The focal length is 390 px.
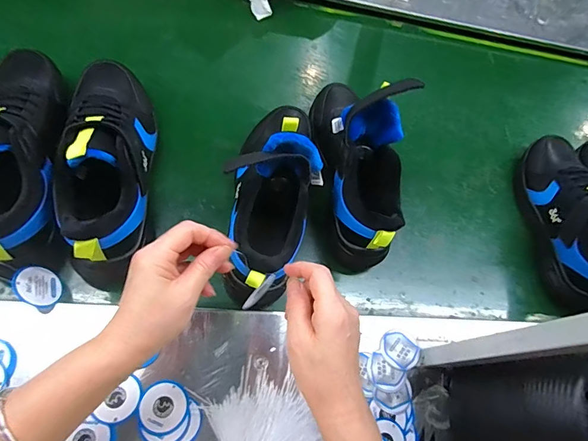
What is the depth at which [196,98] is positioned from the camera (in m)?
0.59

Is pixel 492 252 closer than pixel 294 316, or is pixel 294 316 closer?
pixel 294 316

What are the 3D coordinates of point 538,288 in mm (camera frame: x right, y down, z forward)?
(362, 101, 583)

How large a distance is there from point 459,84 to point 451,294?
40.0 centimetres

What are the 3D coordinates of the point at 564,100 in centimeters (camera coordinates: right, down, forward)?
(54.3, -24.1, 79.0)

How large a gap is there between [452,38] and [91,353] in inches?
31.74

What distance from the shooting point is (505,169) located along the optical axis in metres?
0.67

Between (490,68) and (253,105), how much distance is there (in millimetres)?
476

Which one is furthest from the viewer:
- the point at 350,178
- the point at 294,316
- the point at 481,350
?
the point at 350,178

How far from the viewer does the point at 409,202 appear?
1.965 ft

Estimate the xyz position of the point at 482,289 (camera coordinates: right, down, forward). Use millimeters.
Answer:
(274, 101, 573)

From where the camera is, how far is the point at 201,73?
61.6 centimetres

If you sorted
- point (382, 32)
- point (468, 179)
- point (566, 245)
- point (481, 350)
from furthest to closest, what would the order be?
1. point (382, 32)
2. point (468, 179)
3. point (566, 245)
4. point (481, 350)

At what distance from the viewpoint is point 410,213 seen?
1.941 ft

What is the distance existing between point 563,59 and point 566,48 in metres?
0.02

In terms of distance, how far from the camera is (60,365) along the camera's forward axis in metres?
0.30

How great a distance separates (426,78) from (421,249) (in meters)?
0.33

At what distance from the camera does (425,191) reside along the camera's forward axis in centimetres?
61.4

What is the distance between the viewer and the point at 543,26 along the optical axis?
2.663 feet

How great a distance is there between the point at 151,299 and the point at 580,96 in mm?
919

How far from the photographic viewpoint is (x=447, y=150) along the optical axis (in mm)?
653

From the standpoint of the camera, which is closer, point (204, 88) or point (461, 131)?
point (204, 88)

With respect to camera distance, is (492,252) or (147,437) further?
(492,252)
